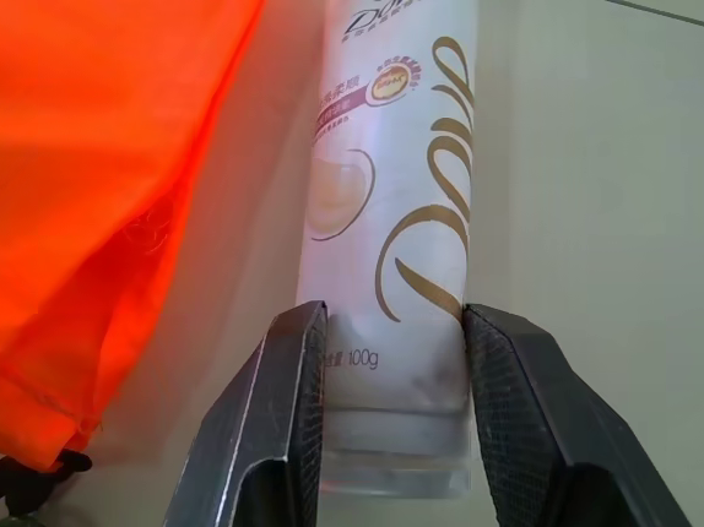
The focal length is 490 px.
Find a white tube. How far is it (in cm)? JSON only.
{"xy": [385, 239], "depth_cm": 9.7}
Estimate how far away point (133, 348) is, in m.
0.113
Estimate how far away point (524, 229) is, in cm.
13.7
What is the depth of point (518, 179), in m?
0.143
